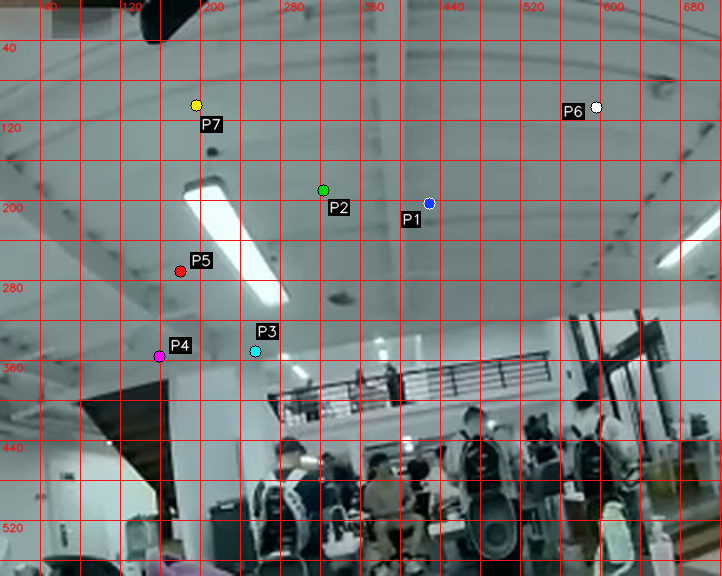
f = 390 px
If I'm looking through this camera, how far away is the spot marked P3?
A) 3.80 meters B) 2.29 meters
A

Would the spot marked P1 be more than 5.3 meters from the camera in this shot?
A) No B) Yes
A

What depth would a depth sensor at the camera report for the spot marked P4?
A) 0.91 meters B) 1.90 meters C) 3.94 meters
C

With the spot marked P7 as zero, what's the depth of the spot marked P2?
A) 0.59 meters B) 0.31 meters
A

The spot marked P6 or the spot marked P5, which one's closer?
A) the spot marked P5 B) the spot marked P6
B

